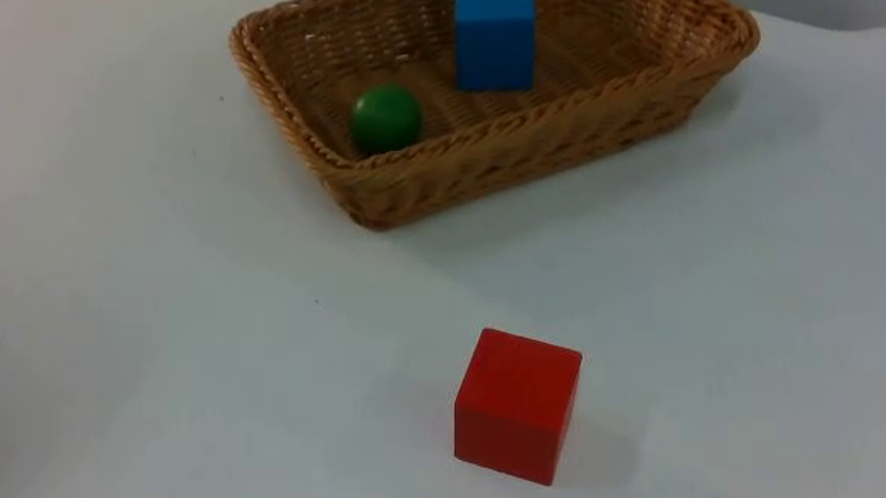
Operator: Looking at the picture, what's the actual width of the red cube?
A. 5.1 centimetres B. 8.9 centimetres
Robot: A.
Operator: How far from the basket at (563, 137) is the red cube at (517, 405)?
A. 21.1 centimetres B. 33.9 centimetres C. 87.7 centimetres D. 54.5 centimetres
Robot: A.
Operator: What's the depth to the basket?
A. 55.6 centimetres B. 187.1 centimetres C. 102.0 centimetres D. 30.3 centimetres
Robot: A.
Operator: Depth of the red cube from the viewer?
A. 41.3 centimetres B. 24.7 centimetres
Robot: A.
